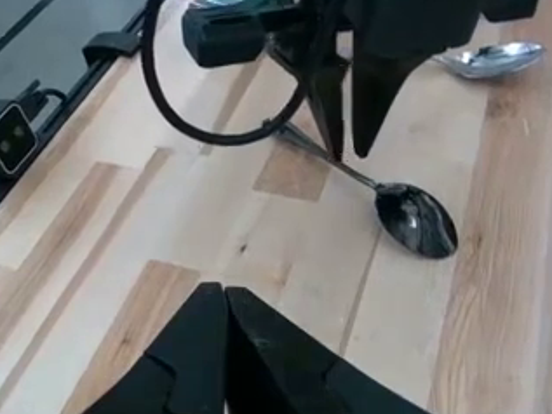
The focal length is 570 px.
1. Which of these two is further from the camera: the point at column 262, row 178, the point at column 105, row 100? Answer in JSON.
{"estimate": "point at column 105, row 100"}
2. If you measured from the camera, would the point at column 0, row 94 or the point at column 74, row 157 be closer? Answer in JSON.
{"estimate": "point at column 74, row 157"}
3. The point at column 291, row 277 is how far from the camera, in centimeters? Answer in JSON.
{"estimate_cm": 34.6}
